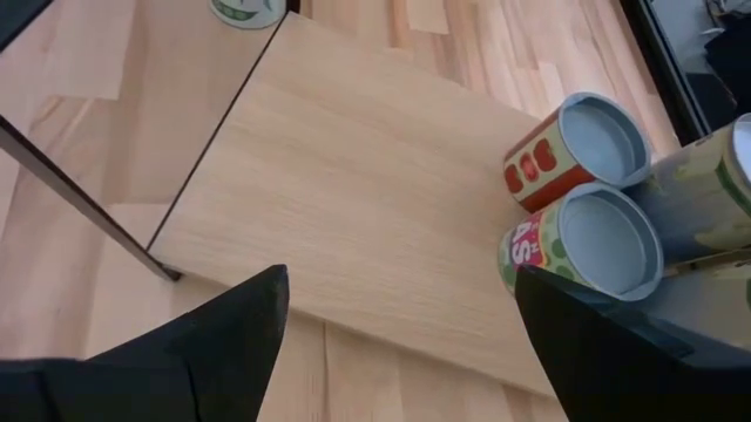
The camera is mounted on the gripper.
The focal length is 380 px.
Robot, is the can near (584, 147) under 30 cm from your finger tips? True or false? True
